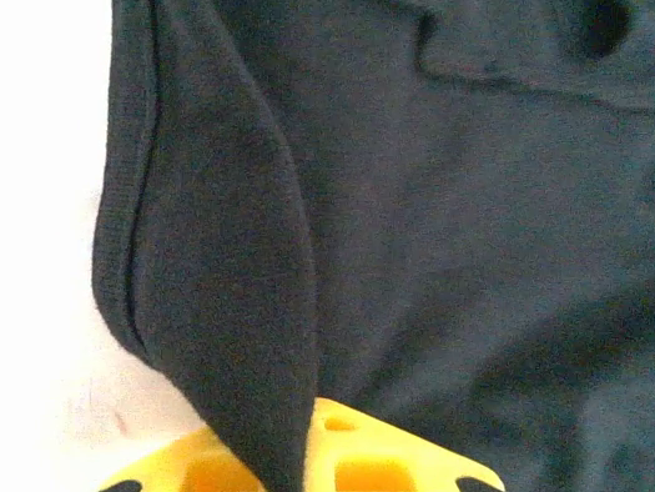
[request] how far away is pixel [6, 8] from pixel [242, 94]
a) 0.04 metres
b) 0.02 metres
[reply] a) 0.04 metres
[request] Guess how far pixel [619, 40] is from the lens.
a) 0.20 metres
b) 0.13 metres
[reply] b) 0.13 metres
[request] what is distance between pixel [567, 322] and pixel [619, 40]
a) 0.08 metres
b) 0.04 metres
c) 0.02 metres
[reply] a) 0.08 metres
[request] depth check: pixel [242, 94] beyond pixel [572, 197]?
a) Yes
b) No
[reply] b) No
